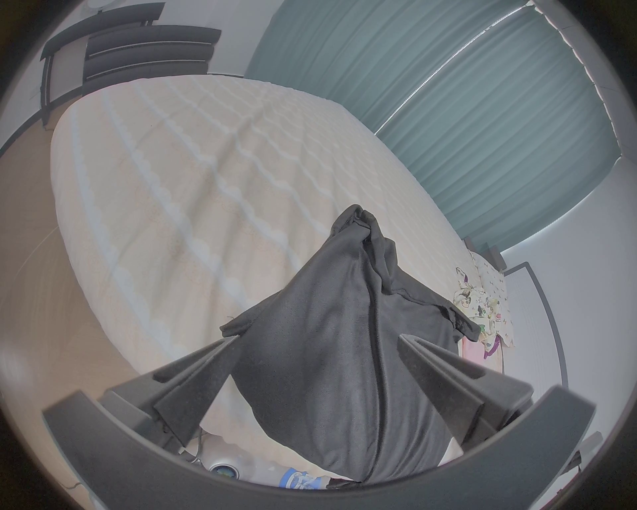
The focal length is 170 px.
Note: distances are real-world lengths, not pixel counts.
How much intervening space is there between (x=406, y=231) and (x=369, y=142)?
0.570m

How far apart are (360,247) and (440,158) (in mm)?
1535

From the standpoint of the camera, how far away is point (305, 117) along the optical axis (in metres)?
0.457

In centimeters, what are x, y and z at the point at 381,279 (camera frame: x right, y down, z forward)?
(9.8, 3.8, 25.0)

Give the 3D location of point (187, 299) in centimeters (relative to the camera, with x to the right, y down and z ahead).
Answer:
(-11.1, 3.9, 12.2)

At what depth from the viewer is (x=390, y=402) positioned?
17.2cm

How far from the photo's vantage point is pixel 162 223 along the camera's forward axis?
132mm

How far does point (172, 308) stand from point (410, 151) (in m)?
1.719

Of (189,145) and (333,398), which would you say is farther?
(189,145)

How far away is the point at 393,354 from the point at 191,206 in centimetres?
31.5

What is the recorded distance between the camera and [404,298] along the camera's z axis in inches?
11.23

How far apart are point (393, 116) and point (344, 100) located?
0.456m

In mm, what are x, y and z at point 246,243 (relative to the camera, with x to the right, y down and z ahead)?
(-76, -12, 176)

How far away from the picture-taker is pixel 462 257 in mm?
841

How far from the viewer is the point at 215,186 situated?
0.183 m

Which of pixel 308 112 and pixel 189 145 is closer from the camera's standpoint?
pixel 189 145

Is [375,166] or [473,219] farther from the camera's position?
[473,219]

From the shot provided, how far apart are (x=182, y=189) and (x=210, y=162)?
2.40 inches

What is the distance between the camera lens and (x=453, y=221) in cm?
138.0

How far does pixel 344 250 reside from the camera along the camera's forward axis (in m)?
0.238

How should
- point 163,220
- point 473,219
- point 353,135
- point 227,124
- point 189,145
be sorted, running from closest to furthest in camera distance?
point 163,220
point 189,145
point 227,124
point 353,135
point 473,219

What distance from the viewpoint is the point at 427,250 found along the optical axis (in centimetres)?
48.5

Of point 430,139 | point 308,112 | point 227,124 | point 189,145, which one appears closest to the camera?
point 189,145
